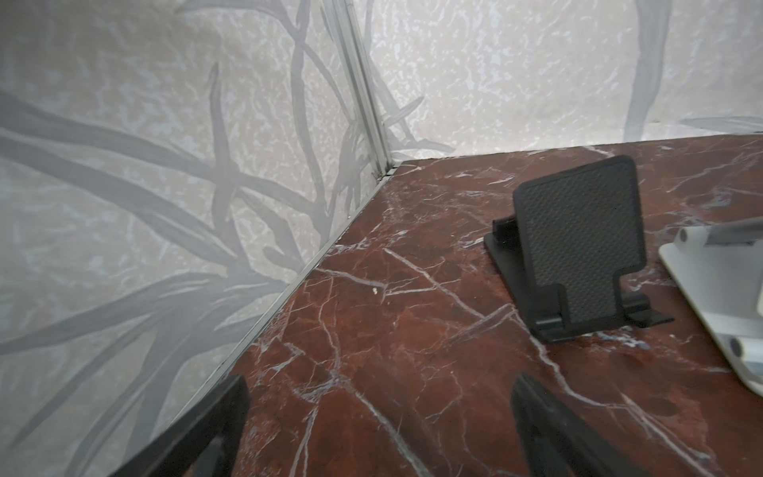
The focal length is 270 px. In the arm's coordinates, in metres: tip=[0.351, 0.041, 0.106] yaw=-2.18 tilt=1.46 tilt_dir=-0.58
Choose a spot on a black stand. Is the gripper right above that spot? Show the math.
Black stand: pixel (578, 247)
Where the gripper would land: below the picture
Offset right in the picture: about 0.119 m
Offset up in the picture: about 0.082 m
Picture right, in the arm's axes = (cos(yaw), sin(yaw)) = (cos(-2.18), sin(-2.18)) = (-0.572, -0.820)
Picture up, in the arm's axes = (-sin(yaw), cos(yaw)) = (0.820, -0.572)
Move = offset right * picture right + offset up * picture up = 0.119 * (-0.572, -0.820) + 0.082 * (0.820, -0.572) = (-0.001, -0.144) m
Goal = tip + move = (0.351, 0.041) + (-0.001, -0.144) = (0.350, -0.103) m
Length of the move = sqrt((-0.001)^2 + (-0.144)^2) = 0.144 m
Lined up (within 0.02 m)? 0.144 >= 0.02, so no
